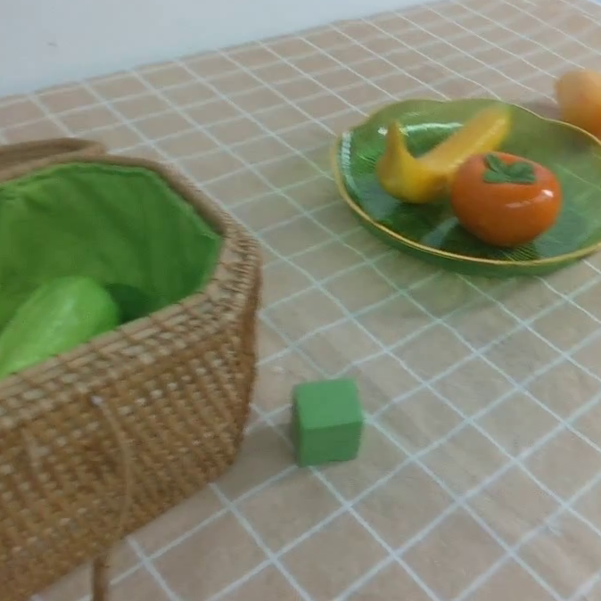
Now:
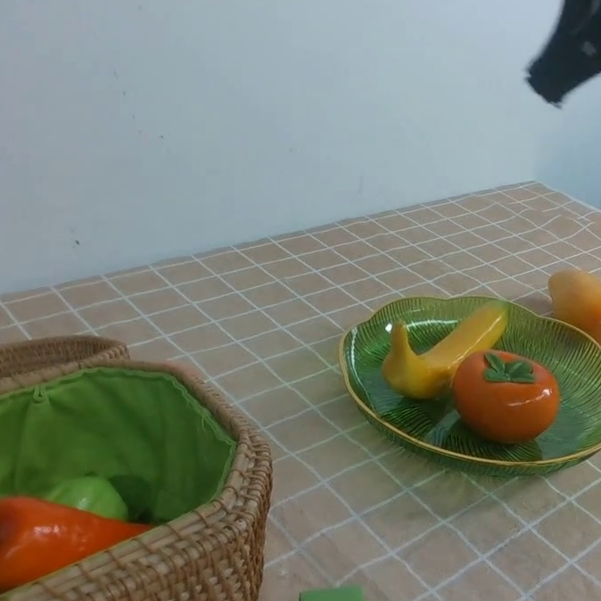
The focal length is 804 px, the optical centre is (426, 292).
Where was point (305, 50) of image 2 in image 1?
out of view
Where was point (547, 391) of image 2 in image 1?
[548, 193]
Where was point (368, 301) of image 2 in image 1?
[363, 106]
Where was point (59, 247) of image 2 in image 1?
[30, 49]
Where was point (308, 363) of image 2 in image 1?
[300, 169]
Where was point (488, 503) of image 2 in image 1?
[483, 303]
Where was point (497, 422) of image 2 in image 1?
[494, 224]
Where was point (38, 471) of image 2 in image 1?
[18, 272]
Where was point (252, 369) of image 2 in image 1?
[242, 176]
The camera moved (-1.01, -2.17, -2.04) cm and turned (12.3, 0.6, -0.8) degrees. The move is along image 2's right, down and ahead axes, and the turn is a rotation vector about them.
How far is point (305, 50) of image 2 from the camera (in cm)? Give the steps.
Match in image 1: out of view, so can't triangulate
Depth by eye ≈ 87.2 cm
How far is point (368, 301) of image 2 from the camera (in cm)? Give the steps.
Match in image 1: (363, 106)
Lens distortion: small
With the camera's turn undone = (363, 106) rotated by (-12.3, -0.6, 0.8) degrees = (358, 281)
Parallax in y = 281 − 301 = -20 px
Pixels from centre = 281 − 292 = -11 px
Depth = (focal length × move down − pixels from centre × move ahead) / parallax = (804 × (-2.17) − (-11) × (-2.04)) / (-20) = (-1744.68 − 22.44) / (-20) = -1767.12 / (-20) = 88.4 cm
